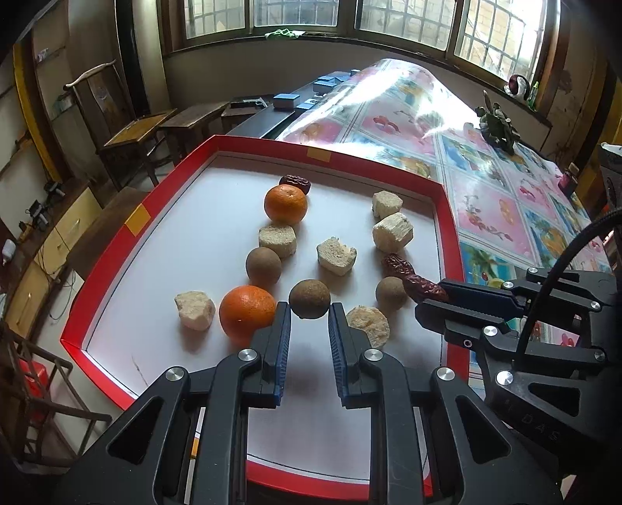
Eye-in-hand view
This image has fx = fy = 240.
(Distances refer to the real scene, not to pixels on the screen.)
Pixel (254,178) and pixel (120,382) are 220 millimetres apart.
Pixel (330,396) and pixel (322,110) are 357 millimetres apart.
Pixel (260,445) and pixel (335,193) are 214 millimetres apart.
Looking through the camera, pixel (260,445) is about 101 millimetres away.
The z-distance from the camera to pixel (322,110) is 316 millimetres.
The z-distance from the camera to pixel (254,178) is 232 millimetres.
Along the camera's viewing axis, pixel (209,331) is 140 millimetres out.
